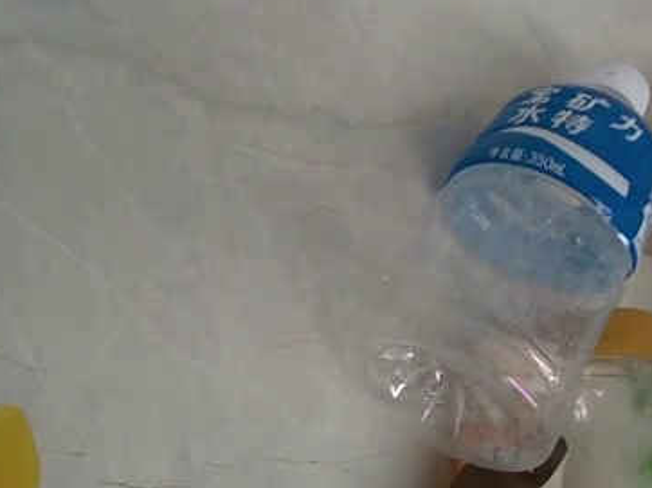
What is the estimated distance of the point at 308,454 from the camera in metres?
0.213

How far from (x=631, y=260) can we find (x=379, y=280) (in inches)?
3.16

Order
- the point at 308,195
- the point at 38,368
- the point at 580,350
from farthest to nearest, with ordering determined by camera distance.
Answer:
the point at 308,195 → the point at 580,350 → the point at 38,368

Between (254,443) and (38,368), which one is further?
(254,443)

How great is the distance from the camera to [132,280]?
18.8 cm

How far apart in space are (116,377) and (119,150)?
2.28 inches

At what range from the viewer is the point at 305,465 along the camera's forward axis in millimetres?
212

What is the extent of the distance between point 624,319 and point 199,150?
0.159m

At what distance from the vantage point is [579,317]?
20.2 cm

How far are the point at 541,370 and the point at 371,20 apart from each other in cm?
13.2

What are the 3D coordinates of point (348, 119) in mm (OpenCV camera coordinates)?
(8, -42, 234)

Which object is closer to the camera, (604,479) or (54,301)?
(54,301)

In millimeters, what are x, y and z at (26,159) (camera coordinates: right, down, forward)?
(-73, -21, 176)

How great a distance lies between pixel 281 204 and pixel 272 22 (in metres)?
0.058

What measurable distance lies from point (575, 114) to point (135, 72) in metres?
0.136

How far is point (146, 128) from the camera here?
0.194 meters

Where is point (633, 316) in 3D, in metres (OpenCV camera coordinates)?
(0.111, 0.026, 0.251)

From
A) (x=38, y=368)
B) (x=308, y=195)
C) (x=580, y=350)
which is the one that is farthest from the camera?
(x=308, y=195)

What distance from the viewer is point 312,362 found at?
0.712ft

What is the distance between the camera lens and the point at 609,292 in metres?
0.209

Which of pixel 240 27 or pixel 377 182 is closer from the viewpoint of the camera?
pixel 240 27

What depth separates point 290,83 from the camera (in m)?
0.222

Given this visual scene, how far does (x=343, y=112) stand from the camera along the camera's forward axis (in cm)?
23.3
